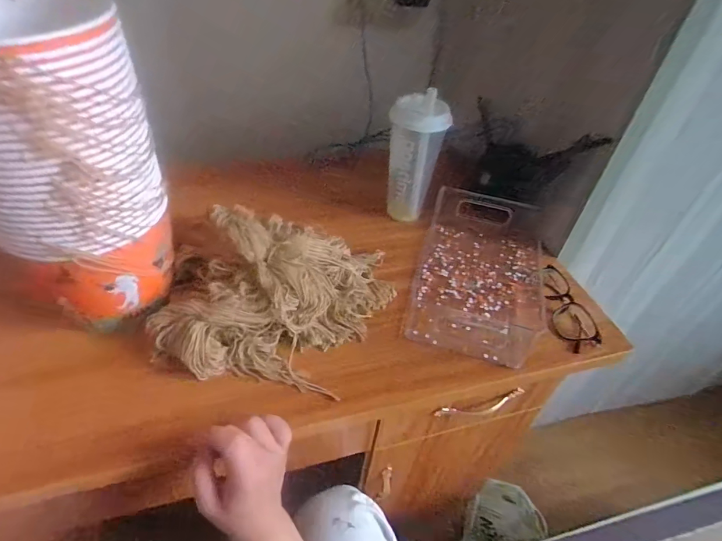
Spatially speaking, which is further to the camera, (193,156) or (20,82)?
(193,156)

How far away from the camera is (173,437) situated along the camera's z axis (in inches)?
17.86

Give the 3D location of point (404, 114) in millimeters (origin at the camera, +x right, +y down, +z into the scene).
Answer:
(62, -218, 591)

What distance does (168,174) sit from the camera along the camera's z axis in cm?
69.5

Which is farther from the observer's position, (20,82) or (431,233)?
(431,233)

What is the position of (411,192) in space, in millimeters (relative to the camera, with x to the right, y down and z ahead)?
(79, -121, 651)

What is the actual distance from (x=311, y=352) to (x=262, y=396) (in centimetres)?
10.1

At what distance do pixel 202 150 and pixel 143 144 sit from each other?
32.9 cm

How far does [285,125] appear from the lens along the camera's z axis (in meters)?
0.760

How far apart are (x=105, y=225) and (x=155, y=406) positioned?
0.672ft

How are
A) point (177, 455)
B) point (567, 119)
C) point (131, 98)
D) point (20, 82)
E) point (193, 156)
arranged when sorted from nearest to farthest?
1. point (20, 82)
2. point (131, 98)
3. point (177, 455)
4. point (567, 119)
5. point (193, 156)

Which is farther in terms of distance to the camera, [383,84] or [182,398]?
[383,84]

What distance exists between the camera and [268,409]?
1.507 feet

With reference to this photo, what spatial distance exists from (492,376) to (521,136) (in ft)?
1.308

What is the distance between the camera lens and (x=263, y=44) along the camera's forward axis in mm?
733

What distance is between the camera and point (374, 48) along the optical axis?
0.904m

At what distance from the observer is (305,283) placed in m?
0.497

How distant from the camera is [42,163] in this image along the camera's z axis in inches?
13.18

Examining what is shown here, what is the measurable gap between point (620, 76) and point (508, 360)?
0.415 metres

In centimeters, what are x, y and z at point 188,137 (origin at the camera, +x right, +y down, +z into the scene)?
(-29.1, -22.4, 71.1)

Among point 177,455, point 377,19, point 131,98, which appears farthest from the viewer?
point 377,19

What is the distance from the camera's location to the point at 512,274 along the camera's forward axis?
0.612 metres

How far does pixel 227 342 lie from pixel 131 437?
0.141 meters
